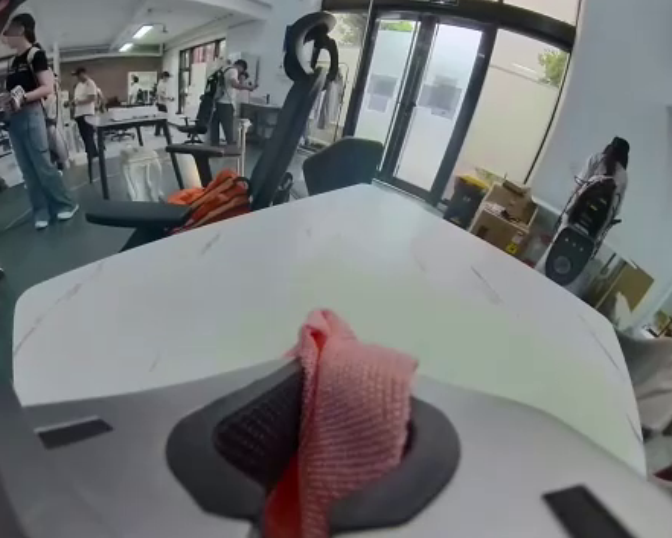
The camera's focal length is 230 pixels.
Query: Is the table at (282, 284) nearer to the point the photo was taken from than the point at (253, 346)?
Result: nope
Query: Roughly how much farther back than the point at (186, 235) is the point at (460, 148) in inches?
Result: 89.7 in
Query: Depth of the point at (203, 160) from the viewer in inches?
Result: 32.1 in
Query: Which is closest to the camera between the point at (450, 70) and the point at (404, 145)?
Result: the point at (450, 70)
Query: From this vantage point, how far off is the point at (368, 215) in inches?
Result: 17.6 in
